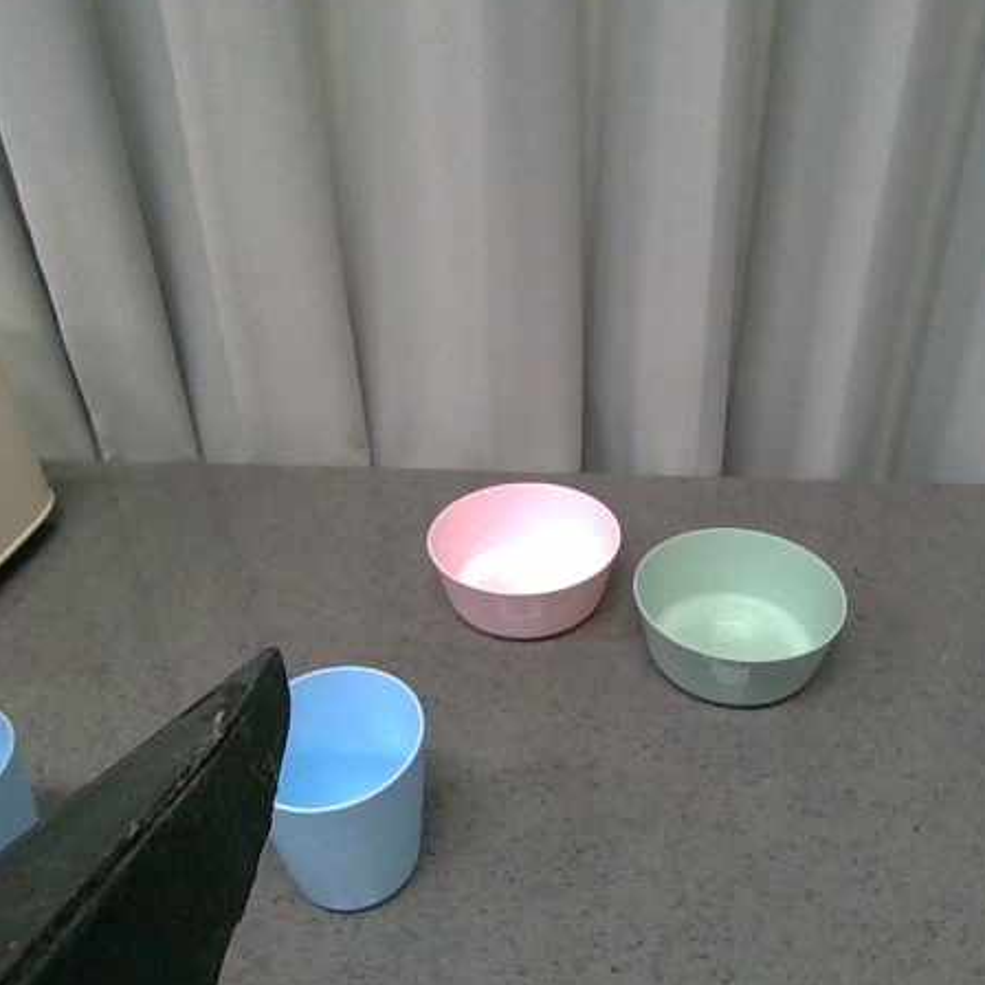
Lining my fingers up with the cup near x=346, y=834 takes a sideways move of 9 centimetres to the left.
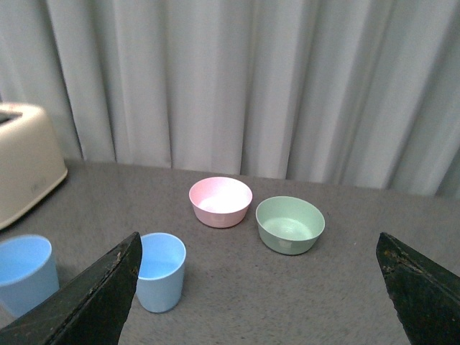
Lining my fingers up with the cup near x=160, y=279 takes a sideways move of 9 centimetres to the left.
